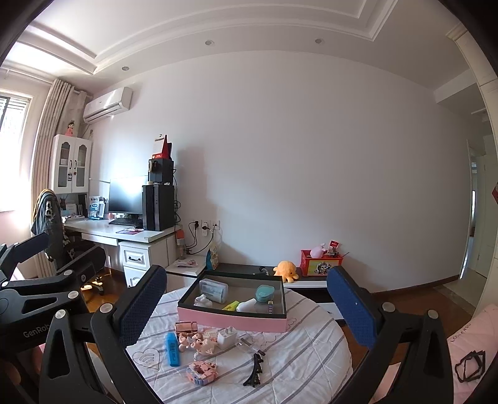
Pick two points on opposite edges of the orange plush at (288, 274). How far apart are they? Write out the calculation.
Real span ≈ 19.1 cm
Edges: (277, 263), (295, 281)
Apparent span = √((295 − 277)² + (281 − 263)²) = 25 px
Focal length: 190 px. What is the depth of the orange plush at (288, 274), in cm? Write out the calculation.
Distance = focal length × real span ÷ apparent span = 190 × 19.1 ÷ 25 = 145.2 cm
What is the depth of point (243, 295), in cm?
59.0
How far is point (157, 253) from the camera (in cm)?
131.1
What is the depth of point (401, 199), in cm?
146.3
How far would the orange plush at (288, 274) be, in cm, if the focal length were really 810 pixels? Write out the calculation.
Distance = focal length × real span ÷ apparent span = 810 × 19.1 ÷ 25 = 618.8 cm
